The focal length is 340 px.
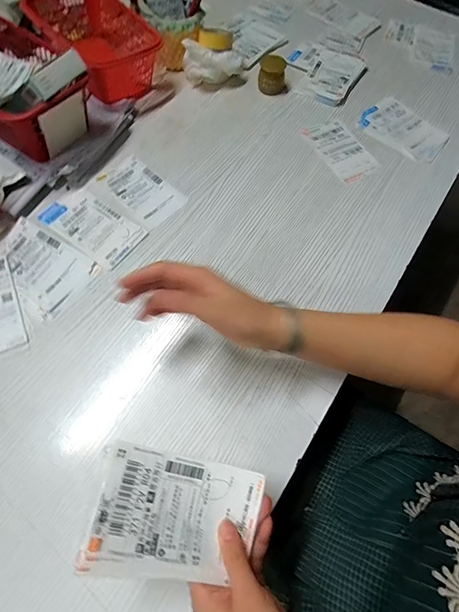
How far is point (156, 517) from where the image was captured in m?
0.27

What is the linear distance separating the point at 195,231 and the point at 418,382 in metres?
0.33

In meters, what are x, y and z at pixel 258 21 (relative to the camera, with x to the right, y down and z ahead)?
(0.058, -0.571, 0.686)

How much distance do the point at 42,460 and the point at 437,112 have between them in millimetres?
827

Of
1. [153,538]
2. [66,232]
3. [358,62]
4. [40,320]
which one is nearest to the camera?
[153,538]

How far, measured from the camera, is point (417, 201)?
1.708 ft

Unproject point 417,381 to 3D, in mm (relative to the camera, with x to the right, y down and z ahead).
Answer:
(186, 75, 338)

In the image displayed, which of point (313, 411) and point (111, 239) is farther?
point (111, 239)

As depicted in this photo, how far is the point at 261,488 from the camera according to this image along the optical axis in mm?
293

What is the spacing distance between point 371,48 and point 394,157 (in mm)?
262

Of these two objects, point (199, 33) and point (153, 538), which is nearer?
point (153, 538)

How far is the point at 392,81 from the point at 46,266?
69.6cm

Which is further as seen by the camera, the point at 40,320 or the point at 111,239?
the point at 111,239

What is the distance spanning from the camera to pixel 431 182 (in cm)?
54.8

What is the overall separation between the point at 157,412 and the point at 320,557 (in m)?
0.26

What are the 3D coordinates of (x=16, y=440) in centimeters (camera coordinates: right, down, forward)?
(-23.1, 14.6, 37.1)

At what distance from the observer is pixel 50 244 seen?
0.47 meters

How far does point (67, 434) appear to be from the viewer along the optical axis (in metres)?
0.37

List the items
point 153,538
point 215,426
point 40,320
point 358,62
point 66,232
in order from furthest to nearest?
point 358,62, point 66,232, point 40,320, point 215,426, point 153,538

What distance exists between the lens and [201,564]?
0.27 metres

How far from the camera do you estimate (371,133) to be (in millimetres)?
577

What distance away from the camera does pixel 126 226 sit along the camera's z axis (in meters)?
0.49

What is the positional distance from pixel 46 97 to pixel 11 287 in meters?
0.24
